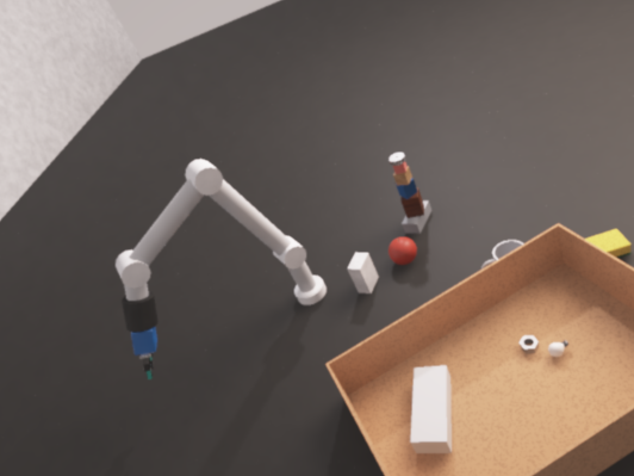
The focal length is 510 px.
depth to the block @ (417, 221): 146 cm
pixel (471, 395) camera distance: 104 cm
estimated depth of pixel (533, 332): 109 cm
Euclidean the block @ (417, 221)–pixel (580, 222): 42 cm
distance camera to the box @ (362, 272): 133 cm
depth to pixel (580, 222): 127 cm
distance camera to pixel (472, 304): 115 cm
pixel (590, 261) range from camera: 109 cm
